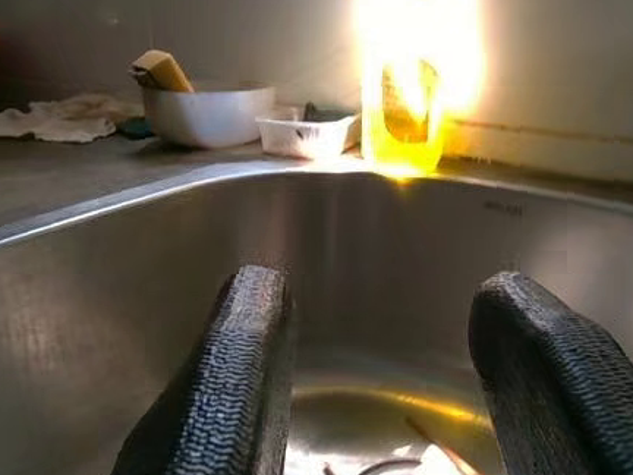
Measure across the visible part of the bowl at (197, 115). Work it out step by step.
Actual span: about 11.2 cm
Edges: (145, 115), (265, 115)
Span in the image = 265 - 145 = 120 px
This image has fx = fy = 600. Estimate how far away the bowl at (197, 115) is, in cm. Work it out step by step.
Depth = focal length * actual span / span in the image = 600 * 11.2 / 120 = 56.0 cm
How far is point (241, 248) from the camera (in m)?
0.477
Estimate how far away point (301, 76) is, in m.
0.593
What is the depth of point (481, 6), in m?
0.479
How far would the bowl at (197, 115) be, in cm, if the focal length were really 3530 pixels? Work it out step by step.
Depth = focal length * actual span / span in the image = 3530 * 11.2 / 120 = 329.5 cm
